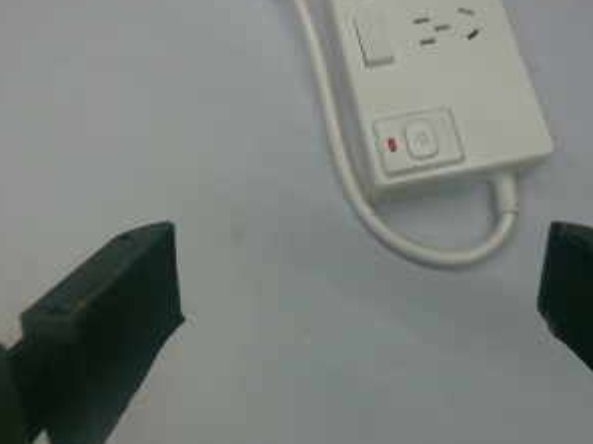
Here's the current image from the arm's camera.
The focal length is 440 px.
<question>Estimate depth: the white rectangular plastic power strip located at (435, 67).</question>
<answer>The depth is 20.8 centimeters.</answer>
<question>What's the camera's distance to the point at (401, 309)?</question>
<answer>That's 20.4 centimeters.</answer>
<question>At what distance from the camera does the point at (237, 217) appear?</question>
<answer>I'd say 22.3 centimeters.</answer>
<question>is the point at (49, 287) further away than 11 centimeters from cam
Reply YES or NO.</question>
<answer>YES</answer>
